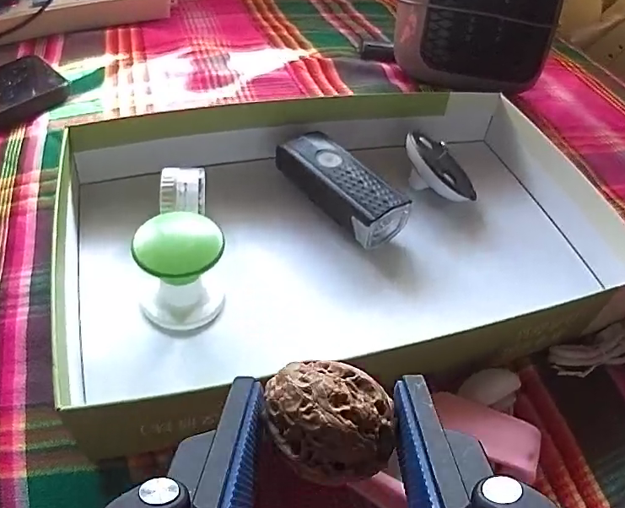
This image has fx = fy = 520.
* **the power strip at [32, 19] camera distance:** 13.9 in
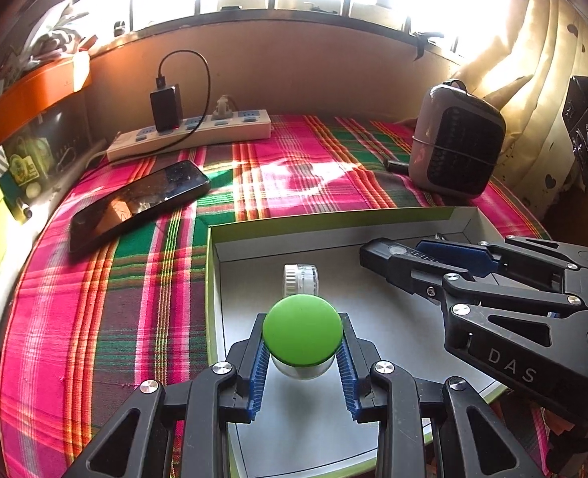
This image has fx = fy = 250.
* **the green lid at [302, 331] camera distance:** 3.8 in
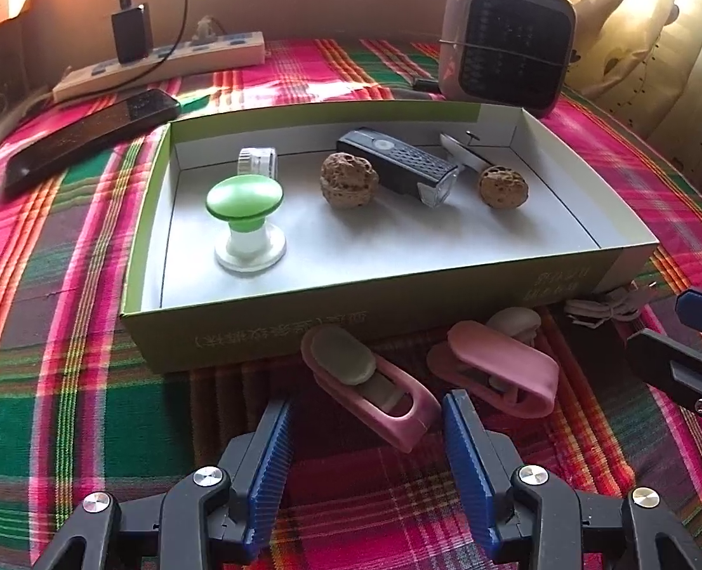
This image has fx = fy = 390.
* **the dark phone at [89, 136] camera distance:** 9.5 in
